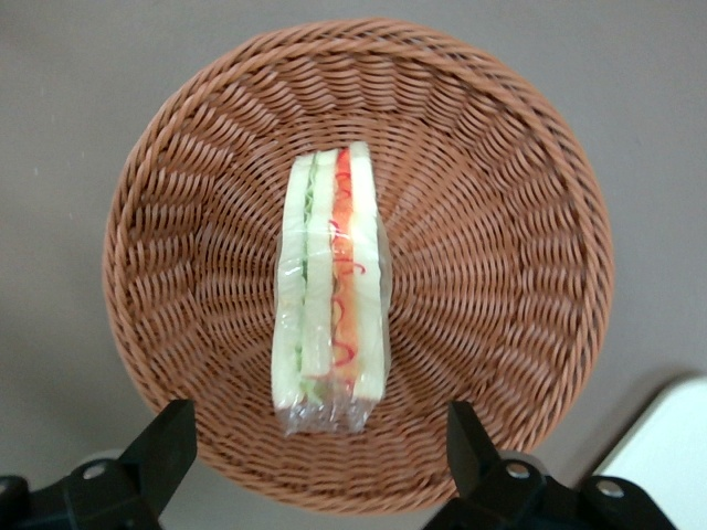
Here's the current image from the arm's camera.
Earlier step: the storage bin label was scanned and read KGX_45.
Question: How far does the surface at (x=189, y=102) lie from the point of view of this shot? No need to be exact.
Answer: Approx. 22 centimeters

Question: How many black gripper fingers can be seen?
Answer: Two

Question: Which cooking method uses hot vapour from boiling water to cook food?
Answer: Steaming

Question: I need to know which of the basket at (x=497, y=276) and the surface at (x=314, y=318) is farther from the camera.
Answer: The basket at (x=497, y=276)

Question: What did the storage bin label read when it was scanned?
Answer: KGX_45

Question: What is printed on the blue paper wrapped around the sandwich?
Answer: The sandwich is in clear plastic wrapping, not blue paper.

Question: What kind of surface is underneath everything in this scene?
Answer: A plain grey surface

